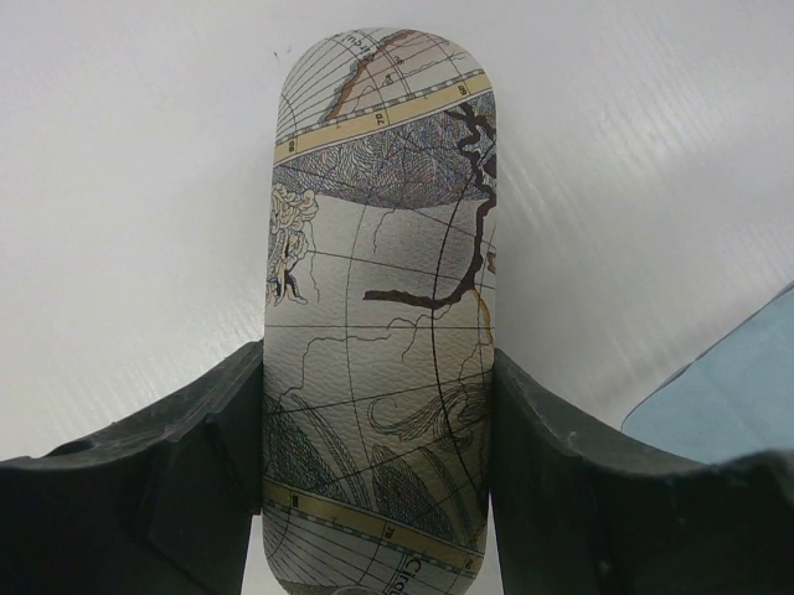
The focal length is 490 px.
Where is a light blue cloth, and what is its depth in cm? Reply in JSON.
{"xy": [726, 409], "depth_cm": 16.0}
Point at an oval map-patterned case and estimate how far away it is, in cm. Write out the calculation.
Position in the image: (381, 253)
Endpoints: (265, 309), (492, 316)
Size in pixels = √((492 - 265)² + (316 - 309)²) = 227 px
Real size ≈ 5.7 cm
Depth = focal length · real size / size in pixels = 490 · 5.7 / 227 = 12.3 cm
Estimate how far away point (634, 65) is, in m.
0.159
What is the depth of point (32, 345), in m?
0.164
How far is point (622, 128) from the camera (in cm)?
15.9
